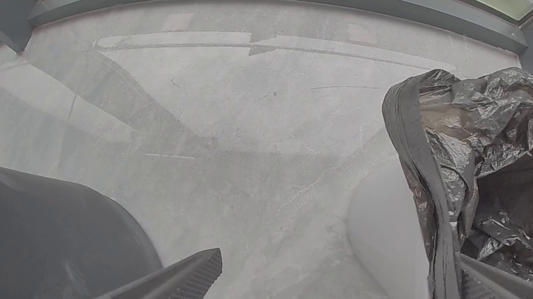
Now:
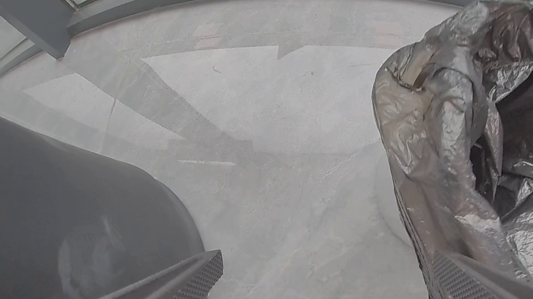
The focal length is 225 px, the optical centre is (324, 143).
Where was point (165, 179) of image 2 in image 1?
[122, 199]
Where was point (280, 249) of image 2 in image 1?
[238, 275]
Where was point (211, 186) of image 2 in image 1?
[169, 209]
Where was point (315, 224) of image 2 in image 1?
[273, 251]
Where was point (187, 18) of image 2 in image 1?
[150, 20]
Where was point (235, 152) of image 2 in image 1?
[193, 176]
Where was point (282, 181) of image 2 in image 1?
[240, 208]
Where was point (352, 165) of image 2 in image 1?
[311, 193]
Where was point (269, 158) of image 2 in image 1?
[227, 184]
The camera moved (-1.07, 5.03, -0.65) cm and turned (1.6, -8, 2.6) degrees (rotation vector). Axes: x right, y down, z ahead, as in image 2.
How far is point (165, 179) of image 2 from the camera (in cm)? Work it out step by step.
Same point in image 1: (122, 199)
Lens distortion: too large to triangulate
Estimated depth ≈ 31.7 cm
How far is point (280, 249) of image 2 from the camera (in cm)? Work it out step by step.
Same point in image 1: (238, 275)
Lens distortion: too large to triangulate
Estimated depth ≈ 29.3 cm
